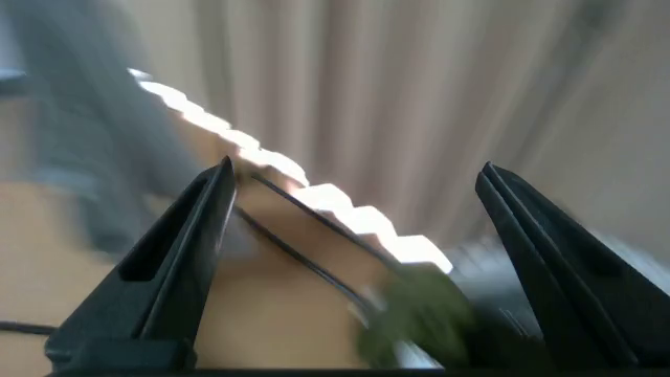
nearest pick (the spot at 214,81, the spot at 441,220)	The spot at 441,220.
